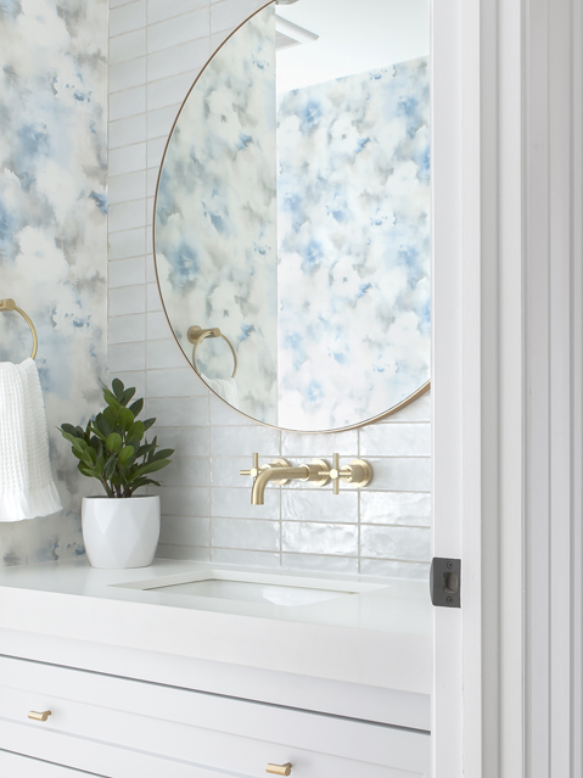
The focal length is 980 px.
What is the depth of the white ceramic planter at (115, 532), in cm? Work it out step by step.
Opposite edges: (81, 529), (160, 529)
Actual size ≈ 17.5 cm
Size in the image = 160 − 81 = 79 px
Depth = focal length × actual size ÷ size in the image = 980 × 17.5 ÷ 79 = 217.1 cm
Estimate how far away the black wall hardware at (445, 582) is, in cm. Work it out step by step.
Opposite edges: (445, 558), (445, 607)
Actual size ≈ 5.5 cm
Size in the image = 607 − 558 = 49 px
Depth = focal length × actual size ÷ size in the image = 980 × 5.5 ÷ 49 = 110.0 cm
